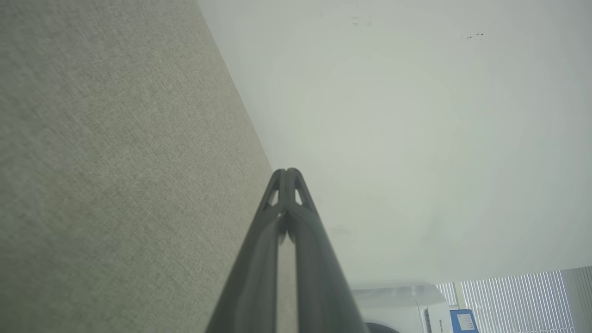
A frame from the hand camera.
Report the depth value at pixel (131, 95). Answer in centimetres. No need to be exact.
18 centimetres
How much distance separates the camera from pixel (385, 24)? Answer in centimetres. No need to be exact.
50 centimetres
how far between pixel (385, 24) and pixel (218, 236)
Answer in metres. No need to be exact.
0.54 metres
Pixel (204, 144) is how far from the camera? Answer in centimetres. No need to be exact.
26 centimetres
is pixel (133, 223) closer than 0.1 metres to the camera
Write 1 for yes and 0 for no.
0
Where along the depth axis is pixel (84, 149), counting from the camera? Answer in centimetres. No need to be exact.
14 centimetres
